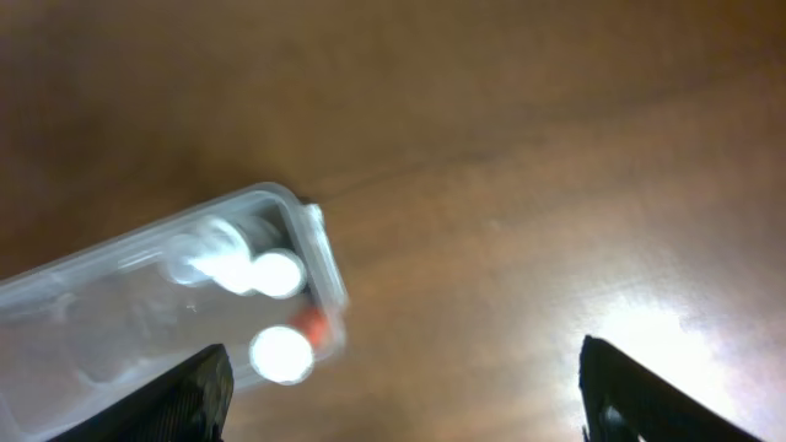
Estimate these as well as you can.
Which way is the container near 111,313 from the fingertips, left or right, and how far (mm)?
Left 282 millimetres.
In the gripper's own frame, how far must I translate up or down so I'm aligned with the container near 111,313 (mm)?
Down 181 millimetres.
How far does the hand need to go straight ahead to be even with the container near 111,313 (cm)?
~25 centimetres.
